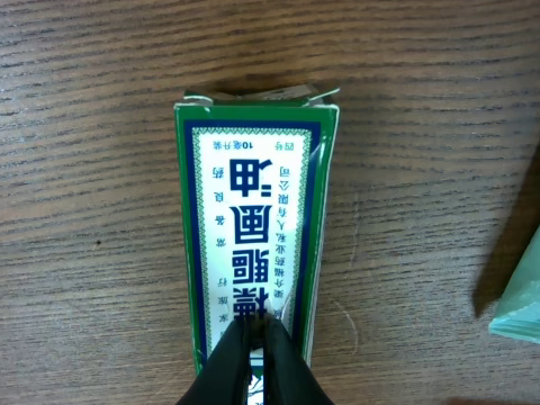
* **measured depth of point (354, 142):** 4.1 inches.
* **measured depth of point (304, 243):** 3.6 inches.
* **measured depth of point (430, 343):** 5.2 inches.
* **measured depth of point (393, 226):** 4.5 inches.
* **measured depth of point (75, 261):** 4.3 inches.
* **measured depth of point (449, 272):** 4.8 inches.
